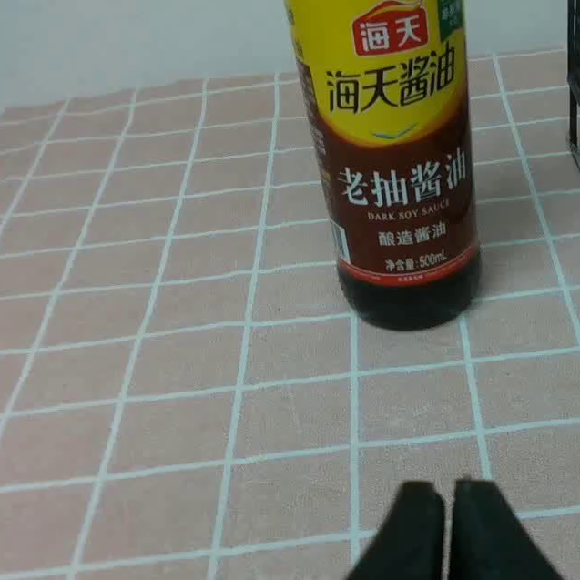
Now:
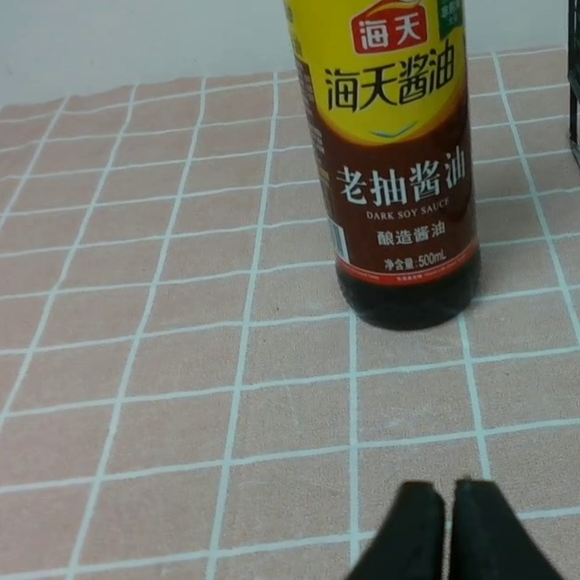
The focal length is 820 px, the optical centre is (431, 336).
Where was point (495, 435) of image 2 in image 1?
[496, 434]
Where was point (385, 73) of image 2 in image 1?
[386, 75]
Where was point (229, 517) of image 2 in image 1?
[231, 516]
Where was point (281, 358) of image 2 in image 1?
[282, 358]
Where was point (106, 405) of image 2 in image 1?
[109, 405]
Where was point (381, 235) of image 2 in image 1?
[383, 236]
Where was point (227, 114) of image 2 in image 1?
[228, 115]
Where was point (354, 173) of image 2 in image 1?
[355, 174]
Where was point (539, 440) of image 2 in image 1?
[539, 439]
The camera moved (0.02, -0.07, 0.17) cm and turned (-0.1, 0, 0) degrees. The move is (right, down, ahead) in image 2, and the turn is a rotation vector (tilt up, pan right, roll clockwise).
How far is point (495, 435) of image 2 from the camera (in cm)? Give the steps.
In image 1: (496, 434)
Lens distortion: small
Without the rotation = (496, 434) rotated by (0.1, 0, 0) degrees = (496, 433)
Shift in y = 433 − 435 = -2 px, too small to triangulate
Estimated depth ≈ 32.7 cm
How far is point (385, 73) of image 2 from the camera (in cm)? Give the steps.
In image 1: (386, 75)
Lens distortion: small
Without the rotation = (386, 75) rotated by (0.1, 0, 0) degrees = (386, 73)
Shift in x = 386 − 385 = 1 px, too small to triangulate
Estimated depth ≈ 28.8 cm
